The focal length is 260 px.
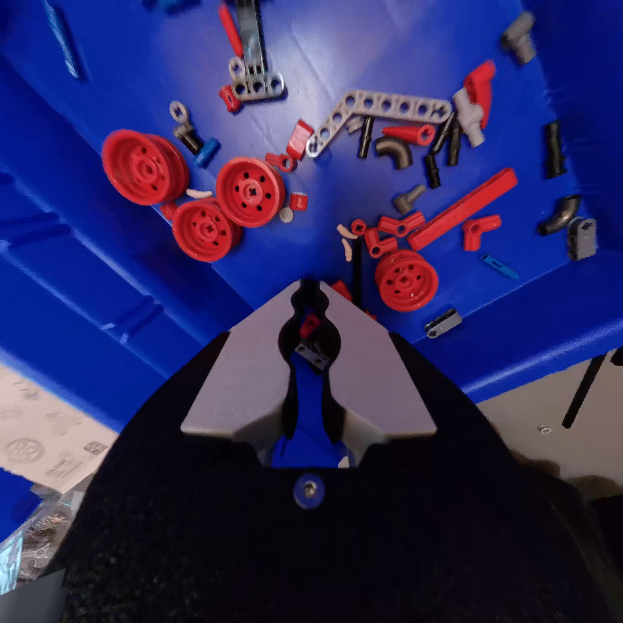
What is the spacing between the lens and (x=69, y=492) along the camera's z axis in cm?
32.0

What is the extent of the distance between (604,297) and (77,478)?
0.34 m

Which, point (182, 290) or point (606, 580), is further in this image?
point (606, 580)

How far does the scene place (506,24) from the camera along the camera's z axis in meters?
0.11

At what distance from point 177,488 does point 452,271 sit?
0.539 feet

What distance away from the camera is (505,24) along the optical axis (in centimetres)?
10.6

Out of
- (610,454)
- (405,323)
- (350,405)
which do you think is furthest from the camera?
(610,454)

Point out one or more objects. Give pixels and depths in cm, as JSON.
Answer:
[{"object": "blue bin", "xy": [101, 320], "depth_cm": 10.1}, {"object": "long red beam", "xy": [461, 213], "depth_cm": 13.4}, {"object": "bent grey beam", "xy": [377, 109], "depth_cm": 11.5}, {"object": "dark grey beam", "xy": [311, 353], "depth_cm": 18.5}, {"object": "black axle", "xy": [583, 387], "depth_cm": 19.2}]

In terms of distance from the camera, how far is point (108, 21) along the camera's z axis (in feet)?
0.37

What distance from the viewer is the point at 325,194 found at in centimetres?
14.2

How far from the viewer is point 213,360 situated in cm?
8.4

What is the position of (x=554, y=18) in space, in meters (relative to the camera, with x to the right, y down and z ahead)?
(0.089, -0.107, 0.096)

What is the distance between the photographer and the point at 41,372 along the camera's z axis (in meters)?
0.08

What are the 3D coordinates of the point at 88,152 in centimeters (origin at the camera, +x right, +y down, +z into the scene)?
(-11.4, -8.1, 13.4)

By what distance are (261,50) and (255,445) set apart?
15.2cm

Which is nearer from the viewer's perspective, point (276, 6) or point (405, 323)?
point (276, 6)

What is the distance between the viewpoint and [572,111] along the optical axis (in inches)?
4.37

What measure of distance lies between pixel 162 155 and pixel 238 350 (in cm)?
10.1
